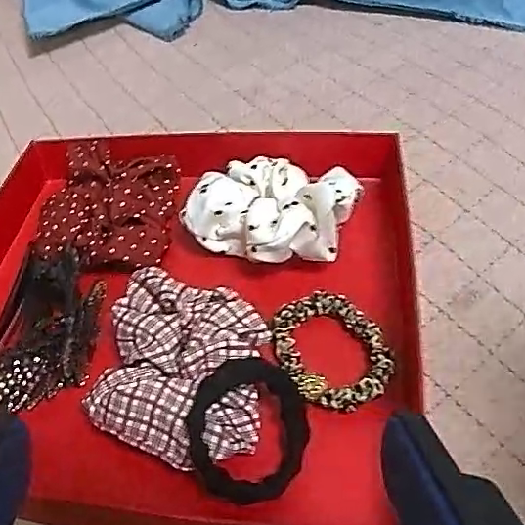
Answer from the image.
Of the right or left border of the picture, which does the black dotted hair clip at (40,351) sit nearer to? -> left
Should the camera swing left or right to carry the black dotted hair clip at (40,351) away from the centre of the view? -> right
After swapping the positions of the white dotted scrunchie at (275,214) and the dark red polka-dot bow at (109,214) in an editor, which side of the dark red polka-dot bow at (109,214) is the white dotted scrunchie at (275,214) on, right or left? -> left
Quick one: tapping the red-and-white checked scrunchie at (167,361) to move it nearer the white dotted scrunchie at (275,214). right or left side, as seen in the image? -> left
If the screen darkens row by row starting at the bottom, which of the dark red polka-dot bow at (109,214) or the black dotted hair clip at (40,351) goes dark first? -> the black dotted hair clip
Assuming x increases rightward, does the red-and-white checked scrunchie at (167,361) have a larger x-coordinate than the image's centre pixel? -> no
